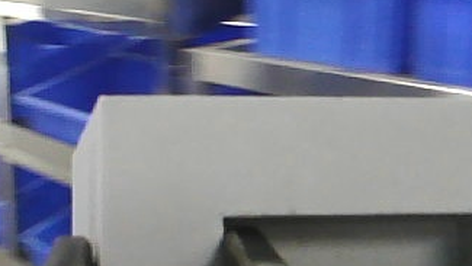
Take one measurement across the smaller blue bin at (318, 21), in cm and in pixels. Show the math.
True size ≈ 29.8 cm
Opposite edges: (252, 18), (409, 26)
Size in pixels = √((409 - 252)² + (26 - 18)²) = 157 px
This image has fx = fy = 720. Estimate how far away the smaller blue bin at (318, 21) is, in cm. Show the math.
Distance = focal length · true size / size in pixels = 720 · 29.8 / 157 = 136.7 cm
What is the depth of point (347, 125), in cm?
12.5
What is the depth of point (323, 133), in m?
0.124
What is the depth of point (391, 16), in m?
1.201
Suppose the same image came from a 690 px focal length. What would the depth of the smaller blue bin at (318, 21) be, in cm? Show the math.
Distance = focal length · true size / size in pixels = 690 · 29.8 / 157 = 131.0 cm
